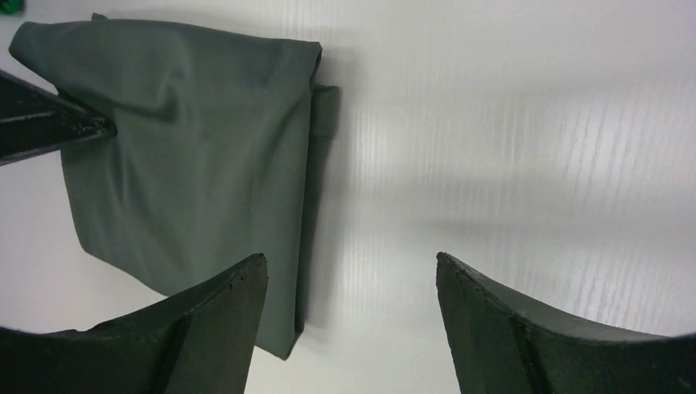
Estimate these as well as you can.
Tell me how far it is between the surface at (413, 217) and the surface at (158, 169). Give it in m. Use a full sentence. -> distance from the surface at (413, 217) to the surface at (158, 169) is roughly 0.181 meters
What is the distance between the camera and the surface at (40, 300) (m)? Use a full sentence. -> The surface at (40, 300) sits 0.399 meters from the camera.
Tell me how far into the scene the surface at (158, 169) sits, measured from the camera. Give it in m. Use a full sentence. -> The surface at (158, 169) sits 0.250 meters from the camera.
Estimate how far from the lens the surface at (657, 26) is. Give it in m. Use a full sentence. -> In camera coordinates, the surface at (657, 26) has a depth of 0.152 meters.
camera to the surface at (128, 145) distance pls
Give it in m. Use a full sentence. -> The photo places the surface at (128, 145) at a depth of 0.261 meters.
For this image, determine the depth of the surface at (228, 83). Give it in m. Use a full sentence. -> The estimated depth of the surface at (228, 83) from the camera is 0.205 meters.
